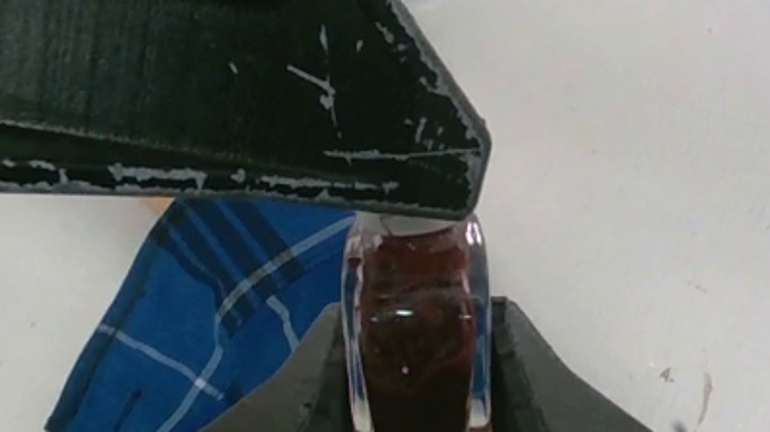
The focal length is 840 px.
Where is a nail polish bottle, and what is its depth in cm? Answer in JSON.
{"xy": [412, 274], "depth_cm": 11.5}
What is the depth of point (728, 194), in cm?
33.2
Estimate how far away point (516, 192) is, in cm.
33.8
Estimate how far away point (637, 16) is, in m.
0.356
